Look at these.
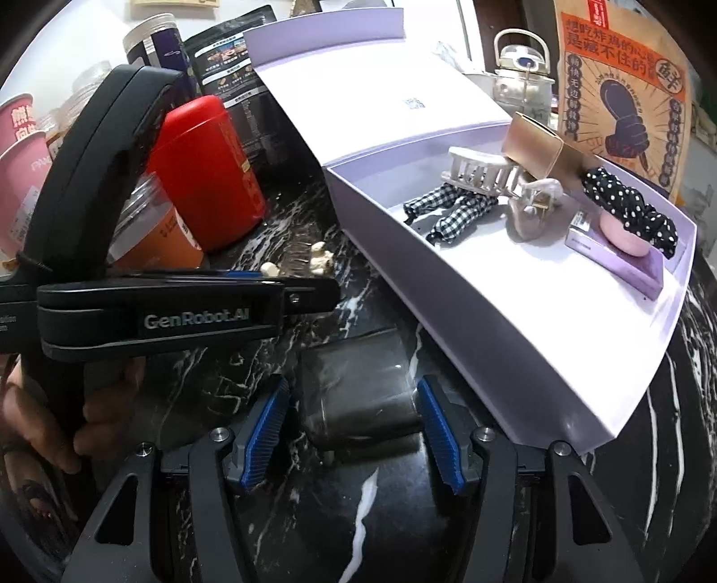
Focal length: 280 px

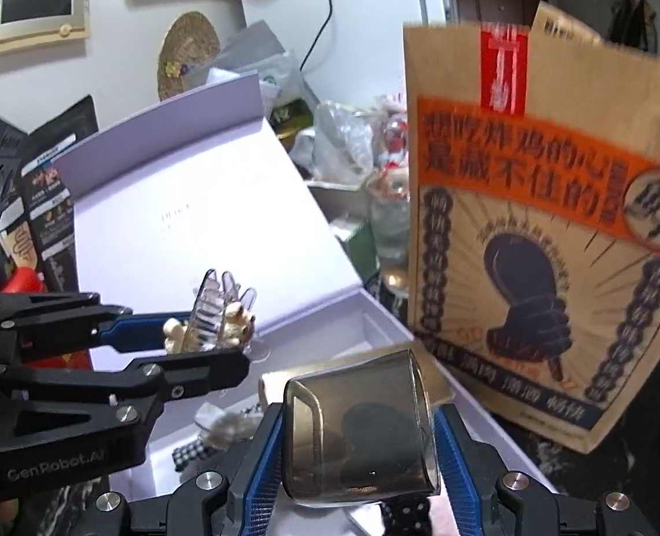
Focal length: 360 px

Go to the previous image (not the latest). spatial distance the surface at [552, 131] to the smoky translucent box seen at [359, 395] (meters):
0.19
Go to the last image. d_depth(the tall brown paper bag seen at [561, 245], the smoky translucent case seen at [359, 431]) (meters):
0.05
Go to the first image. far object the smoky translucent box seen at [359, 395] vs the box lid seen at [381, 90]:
box lid
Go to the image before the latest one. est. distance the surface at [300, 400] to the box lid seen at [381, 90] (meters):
0.28
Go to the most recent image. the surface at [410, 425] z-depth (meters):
0.09
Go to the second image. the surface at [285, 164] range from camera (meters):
0.32
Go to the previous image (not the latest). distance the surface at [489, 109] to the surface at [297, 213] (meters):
0.24
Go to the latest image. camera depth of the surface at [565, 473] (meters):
0.17
